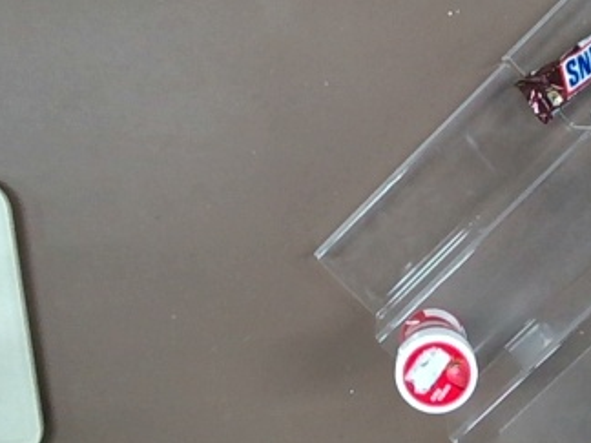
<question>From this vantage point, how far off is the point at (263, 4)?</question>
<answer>Approximately 61.9 cm.</answer>
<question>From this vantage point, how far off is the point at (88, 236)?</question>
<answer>Approximately 66.9 cm.</answer>
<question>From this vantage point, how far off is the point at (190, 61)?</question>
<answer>Approximately 63.4 cm.</answer>
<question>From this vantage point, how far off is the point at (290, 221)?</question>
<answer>Approximately 63.5 cm.</answer>
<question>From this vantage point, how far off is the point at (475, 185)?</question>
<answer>Approximately 60.4 cm.</answer>
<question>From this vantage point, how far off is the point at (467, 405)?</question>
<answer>Approximately 58.0 cm.</answer>
